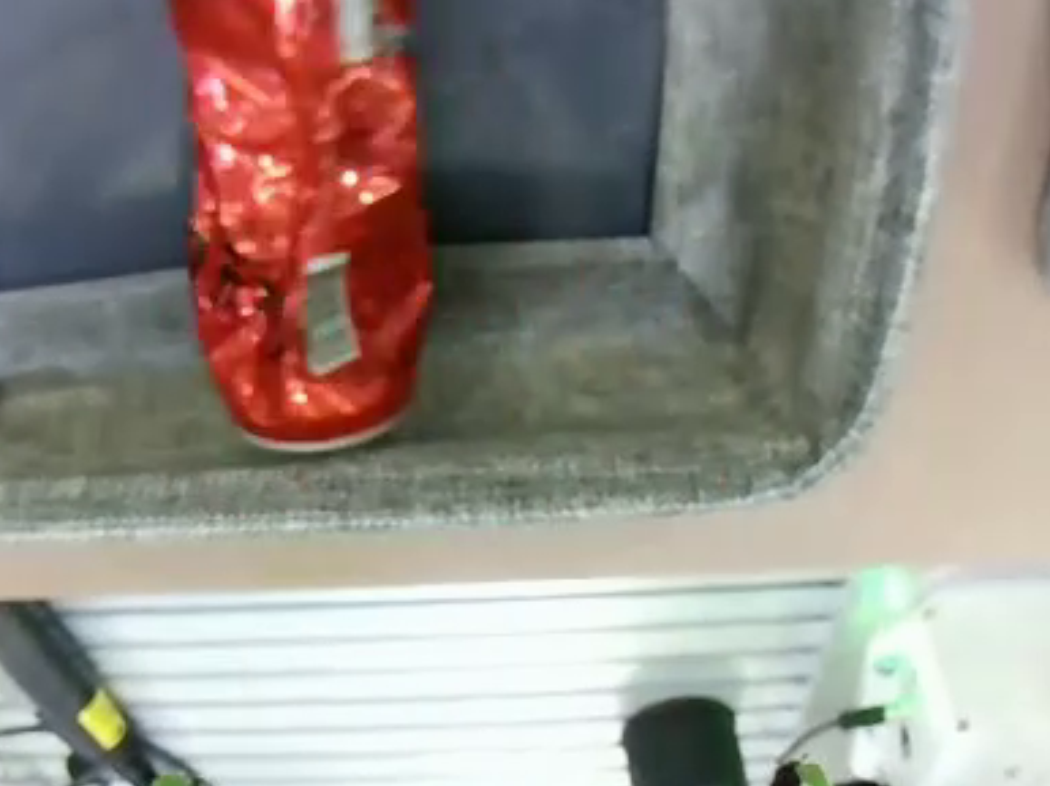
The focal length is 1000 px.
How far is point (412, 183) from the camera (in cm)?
22.1
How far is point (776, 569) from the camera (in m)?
0.353
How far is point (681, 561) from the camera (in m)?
0.349
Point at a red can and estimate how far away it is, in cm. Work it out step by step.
Pixel: (311, 267)
Edge pixels: (196, 181), (419, 166)
Size in the image = √((419 - 196)² + (181 - 166)²) = 224 px
Physical size ≈ 5.1 cm
Depth = focal length · physical size / size in the image = 1000 · 5.1 / 224 = 22.8 cm
